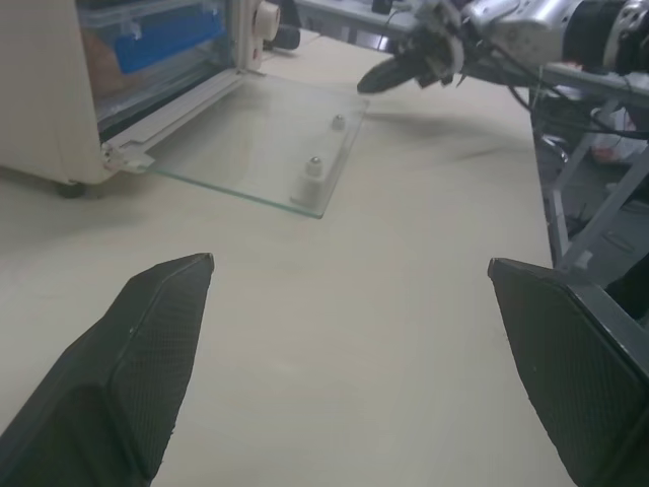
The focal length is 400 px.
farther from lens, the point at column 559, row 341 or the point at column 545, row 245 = point at column 545, row 245
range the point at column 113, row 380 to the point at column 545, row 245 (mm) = 328
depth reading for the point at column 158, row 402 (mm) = 69
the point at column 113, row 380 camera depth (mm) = 57
